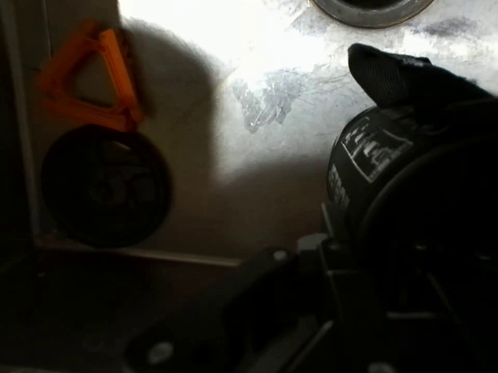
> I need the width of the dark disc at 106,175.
Roughly 10.9 centimeters.
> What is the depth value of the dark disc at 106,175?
Roughly 31.7 centimeters.
